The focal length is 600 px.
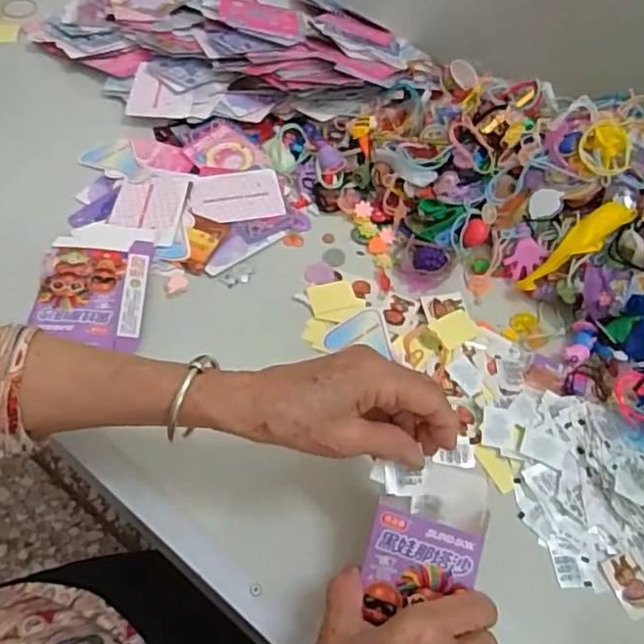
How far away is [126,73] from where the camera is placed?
68.0cm

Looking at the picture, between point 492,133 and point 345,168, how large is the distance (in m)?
0.147

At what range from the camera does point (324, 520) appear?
435 mm

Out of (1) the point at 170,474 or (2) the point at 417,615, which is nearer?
(2) the point at 417,615

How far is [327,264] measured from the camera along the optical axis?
22.27 inches

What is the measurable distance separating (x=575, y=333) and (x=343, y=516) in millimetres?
262

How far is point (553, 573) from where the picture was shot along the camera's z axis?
42.3 centimetres

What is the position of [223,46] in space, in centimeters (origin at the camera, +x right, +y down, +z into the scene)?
(-10.9, -30.4, 67.1)

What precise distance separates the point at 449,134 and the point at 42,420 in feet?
1.461

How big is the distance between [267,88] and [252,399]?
0.446m

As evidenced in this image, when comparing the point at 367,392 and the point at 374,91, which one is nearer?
the point at 367,392

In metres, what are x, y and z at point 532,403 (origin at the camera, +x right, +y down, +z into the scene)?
(0.170, 0.066, 0.488)

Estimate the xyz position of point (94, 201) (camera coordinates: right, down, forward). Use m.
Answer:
(-0.219, -0.116, 0.580)

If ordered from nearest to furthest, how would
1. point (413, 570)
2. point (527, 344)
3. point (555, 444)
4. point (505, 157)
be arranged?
point (413, 570) < point (555, 444) < point (527, 344) < point (505, 157)

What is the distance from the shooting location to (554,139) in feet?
1.813

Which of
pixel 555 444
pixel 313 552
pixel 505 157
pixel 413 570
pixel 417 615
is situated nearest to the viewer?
pixel 417 615

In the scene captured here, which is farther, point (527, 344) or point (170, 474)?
point (527, 344)

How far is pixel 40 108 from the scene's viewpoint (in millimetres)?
667

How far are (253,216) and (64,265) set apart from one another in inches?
7.09

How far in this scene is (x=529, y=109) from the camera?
0.598m

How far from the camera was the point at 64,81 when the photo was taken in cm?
68.8

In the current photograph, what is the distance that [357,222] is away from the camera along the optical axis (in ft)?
1.961

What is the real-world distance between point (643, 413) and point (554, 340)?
95 mm
